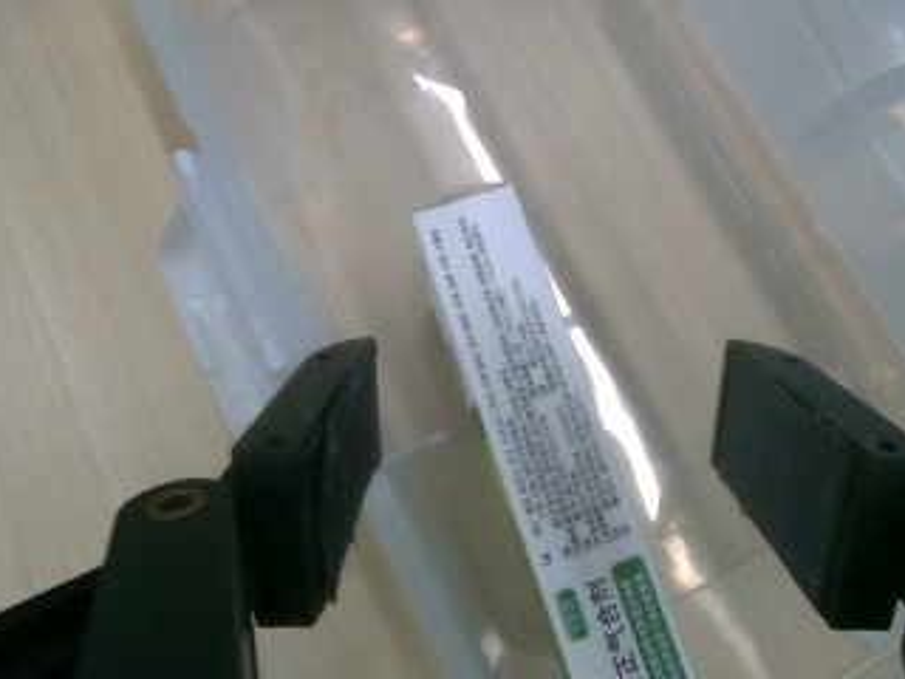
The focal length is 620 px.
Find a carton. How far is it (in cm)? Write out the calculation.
Location: (535, 425)
Opposite edges: (498, 464), (602, 427)
Size in pixels = √((602 − 498)² + (464 − 427)²) = 110 px
Physical size ≈ 2.7 cm
Depth = focal length × physical size / size in pixels = 620 × 2.7 / 110 = 15.2 cm
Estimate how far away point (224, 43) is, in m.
0.269
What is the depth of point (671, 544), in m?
0.241
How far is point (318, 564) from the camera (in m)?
0.072
